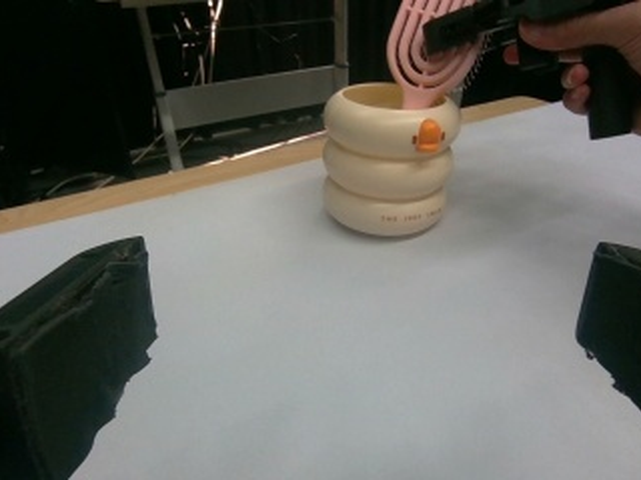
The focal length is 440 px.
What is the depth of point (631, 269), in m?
0.075
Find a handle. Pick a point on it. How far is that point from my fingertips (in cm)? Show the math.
Where the fingertips would meet: pixel (361, 269), depth ≈ 11.4 cm
Handle: pixel (611, 75), depth ≈ 27.4 cm
Forward = object depth − fingertip depth = 27.4 − 11.4 = 16.0 cm
Right of the fingertips ≈ 17.3 cm
Down from the fingertips ≈ -11.3 cm
Straight-line distance = √(forward² + right² + down²) = √(16.0² + 17.3² + (-11.3)²) = 26.1 cm
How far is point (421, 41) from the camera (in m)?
0.307
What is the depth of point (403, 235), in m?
0.343
